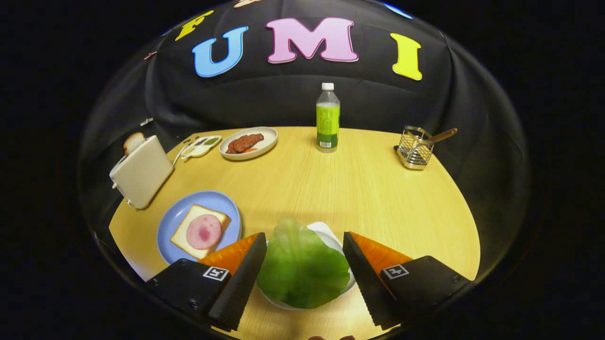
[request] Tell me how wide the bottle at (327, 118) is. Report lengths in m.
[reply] 0.058m
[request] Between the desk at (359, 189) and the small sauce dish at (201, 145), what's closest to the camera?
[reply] the desk
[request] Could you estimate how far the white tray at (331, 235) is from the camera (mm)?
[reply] 217mm
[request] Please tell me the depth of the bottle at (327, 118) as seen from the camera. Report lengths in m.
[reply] 0.355m
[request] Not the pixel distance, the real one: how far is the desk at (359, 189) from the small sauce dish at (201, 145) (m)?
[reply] 0.585m
